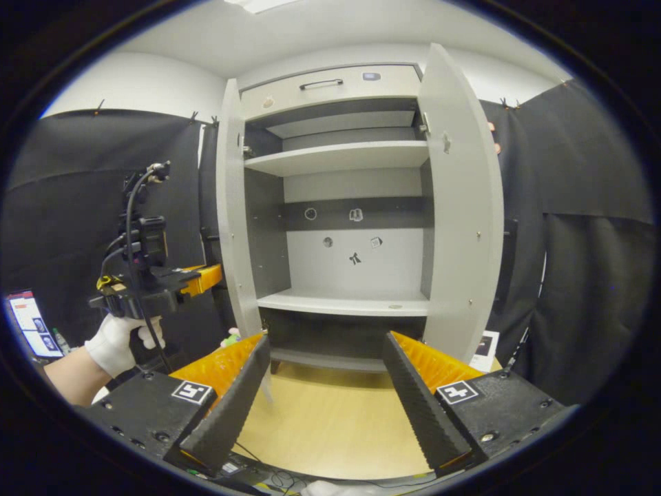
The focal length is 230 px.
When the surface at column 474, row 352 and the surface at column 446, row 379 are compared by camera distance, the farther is the surface at column 474, row 352.
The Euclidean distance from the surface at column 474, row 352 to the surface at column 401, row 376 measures 18.7 cm.
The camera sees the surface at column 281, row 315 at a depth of 76.7 cm.
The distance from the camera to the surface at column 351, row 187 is 76.7 cm.
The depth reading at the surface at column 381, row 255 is 80.6 cm.
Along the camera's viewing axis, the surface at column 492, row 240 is 18.1 cm out.
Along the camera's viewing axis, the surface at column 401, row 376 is 10.1 cm out.
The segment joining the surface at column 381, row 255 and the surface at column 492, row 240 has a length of 62.7 cm.
